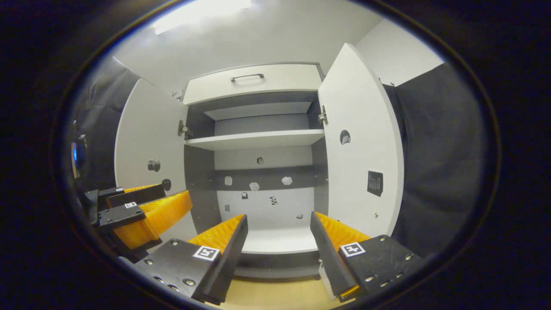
Input: I'd like to know which is nearer the camera: the point at (x=285, y=221) or the point at (x=255, y=64).
Output: The point at (x=255, y=64).
Input: Depth of the point at (x=239, y=171) from the viewer?
Output: ~573 millimetres.
Input: What's the camera depth reading for the point at (x=302, y=80)?
Output: ~326 millimetres.
Input: Which one is more in the foreground, the point at (x=227, y=84) or the point at (x=298, y=239)?
Output: The point at (x=227, y=84).
Input: Need depth of the point at (x=189, y=182) from the camera.
Output: ~364 millimetres.
